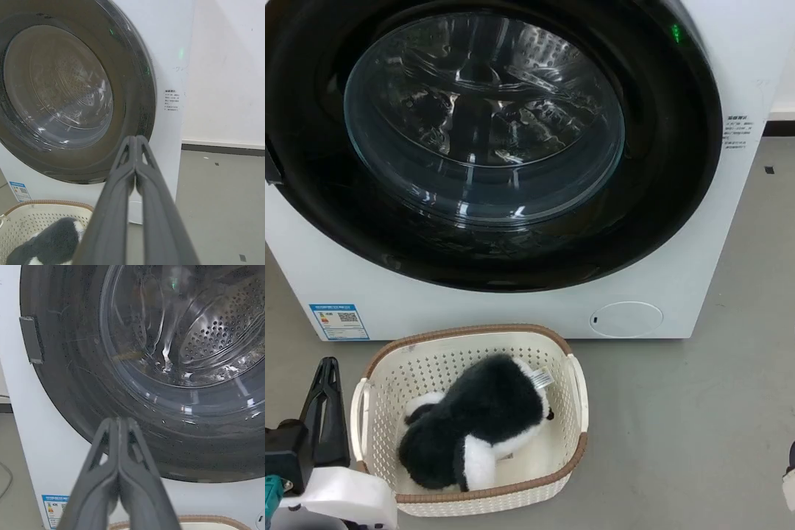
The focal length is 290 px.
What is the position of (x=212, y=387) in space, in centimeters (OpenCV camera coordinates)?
(13.1, -1.6, 48.6)

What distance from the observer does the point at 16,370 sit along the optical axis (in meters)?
0.439

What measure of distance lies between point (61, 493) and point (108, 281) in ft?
1.315

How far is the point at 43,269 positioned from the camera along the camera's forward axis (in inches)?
13.63

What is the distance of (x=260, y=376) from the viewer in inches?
18.29

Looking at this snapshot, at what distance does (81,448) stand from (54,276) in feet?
0.923

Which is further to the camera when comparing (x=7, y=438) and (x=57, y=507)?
(x=7, y=438)

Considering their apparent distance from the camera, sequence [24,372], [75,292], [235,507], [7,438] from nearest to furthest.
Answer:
[75,292], [24,372], [235,507], [7,438]

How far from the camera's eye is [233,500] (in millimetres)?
558

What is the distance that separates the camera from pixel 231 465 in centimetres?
46.0

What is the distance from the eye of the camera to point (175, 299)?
1.404 feet

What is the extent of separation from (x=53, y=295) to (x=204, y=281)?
0.683 ft

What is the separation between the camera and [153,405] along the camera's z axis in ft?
1.554

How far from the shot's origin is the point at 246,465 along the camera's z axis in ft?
1.500

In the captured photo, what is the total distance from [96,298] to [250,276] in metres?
0.213

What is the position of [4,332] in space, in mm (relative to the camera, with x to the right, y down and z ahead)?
(-181, -91, 410)

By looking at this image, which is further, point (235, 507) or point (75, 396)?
point (235, 507)

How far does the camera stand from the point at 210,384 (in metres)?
0.486

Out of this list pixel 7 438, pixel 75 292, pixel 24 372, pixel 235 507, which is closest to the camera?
pixel 75 292

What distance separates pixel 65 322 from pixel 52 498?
367mm

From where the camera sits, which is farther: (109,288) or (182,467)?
(182,467)

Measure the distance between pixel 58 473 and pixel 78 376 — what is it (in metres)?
0.221

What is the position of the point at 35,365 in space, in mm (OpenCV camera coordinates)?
(-136, -44, 405)
